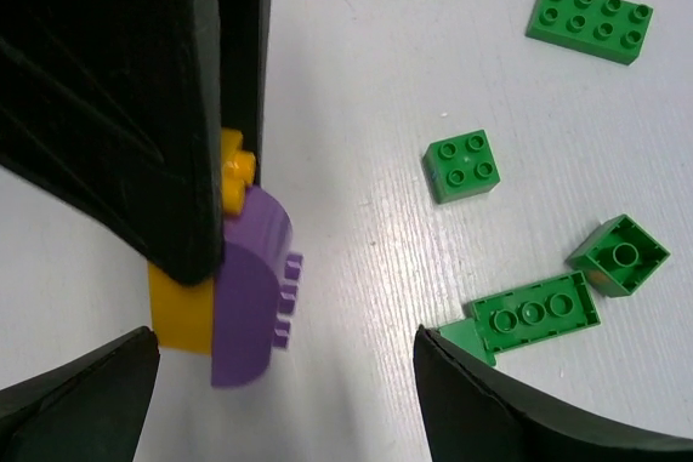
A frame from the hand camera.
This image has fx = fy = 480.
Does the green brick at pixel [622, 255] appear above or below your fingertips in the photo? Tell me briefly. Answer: In the photo, the green brick at pixel [622, 255] is above the fingertips.
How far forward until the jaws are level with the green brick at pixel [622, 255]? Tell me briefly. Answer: 9.6 centimetres or so.
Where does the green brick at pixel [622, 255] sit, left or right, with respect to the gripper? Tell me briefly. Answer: It's right for the green brick at pixel [622, 255].
